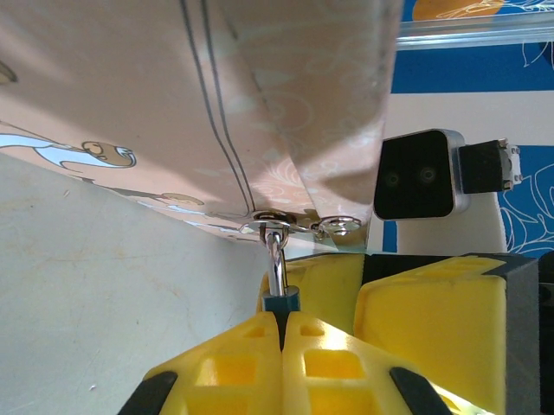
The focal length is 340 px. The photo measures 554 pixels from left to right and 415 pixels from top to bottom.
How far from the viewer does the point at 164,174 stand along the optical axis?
0.085m

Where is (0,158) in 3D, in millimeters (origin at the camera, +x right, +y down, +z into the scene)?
(-65, -11, 79)

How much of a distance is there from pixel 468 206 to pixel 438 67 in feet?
2.242

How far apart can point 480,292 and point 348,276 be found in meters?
0.062

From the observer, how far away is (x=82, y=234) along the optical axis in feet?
0.338

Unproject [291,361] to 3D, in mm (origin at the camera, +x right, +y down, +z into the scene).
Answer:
(3, 30, 66)

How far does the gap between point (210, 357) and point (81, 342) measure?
0.061 metres

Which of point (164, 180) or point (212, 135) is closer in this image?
point (212, 135)

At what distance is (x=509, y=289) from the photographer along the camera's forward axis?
0.087 m

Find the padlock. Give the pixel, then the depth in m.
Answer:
(281, 301), 0.095 m

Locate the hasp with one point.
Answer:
(279, 221)

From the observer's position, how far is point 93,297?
0.357 feet

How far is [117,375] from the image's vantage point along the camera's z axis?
0.122 meters

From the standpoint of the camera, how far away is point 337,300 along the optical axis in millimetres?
135

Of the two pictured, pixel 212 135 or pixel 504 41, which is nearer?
pixel 212 135

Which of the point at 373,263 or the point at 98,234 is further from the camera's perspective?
the point at 373,263

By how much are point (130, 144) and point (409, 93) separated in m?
0.767

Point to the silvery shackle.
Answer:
(275, 260)

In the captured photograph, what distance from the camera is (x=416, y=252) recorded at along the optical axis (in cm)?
17.3

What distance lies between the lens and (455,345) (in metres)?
0.081

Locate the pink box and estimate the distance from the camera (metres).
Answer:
(286, 96), 0.050 metres
